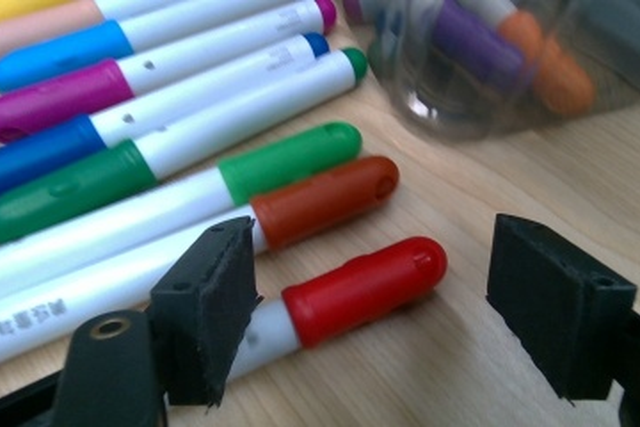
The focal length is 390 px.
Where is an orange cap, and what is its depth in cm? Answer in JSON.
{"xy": [312, 205], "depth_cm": 11.3}
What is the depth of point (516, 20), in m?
0.093
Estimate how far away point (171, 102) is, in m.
0.132
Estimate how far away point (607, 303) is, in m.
0.063
